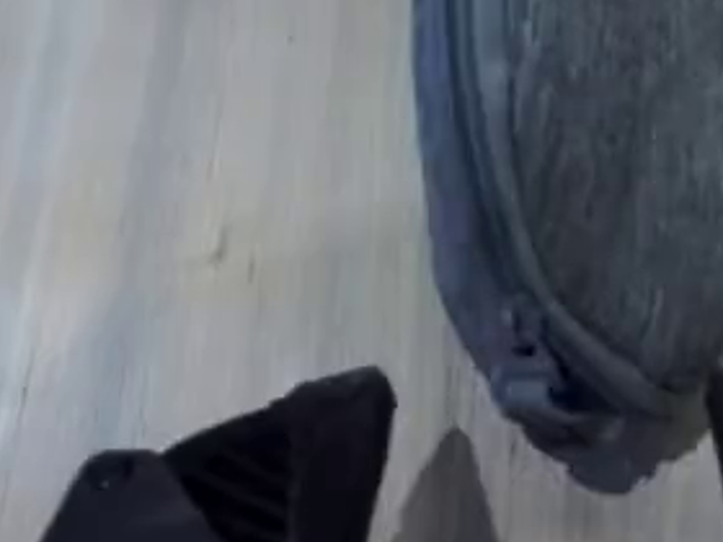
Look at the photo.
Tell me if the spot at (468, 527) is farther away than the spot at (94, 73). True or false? false
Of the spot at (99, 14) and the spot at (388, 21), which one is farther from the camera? spot at (99, 14)
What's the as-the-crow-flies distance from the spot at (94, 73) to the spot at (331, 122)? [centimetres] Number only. 9.7
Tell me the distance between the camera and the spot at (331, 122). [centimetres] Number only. 29.2
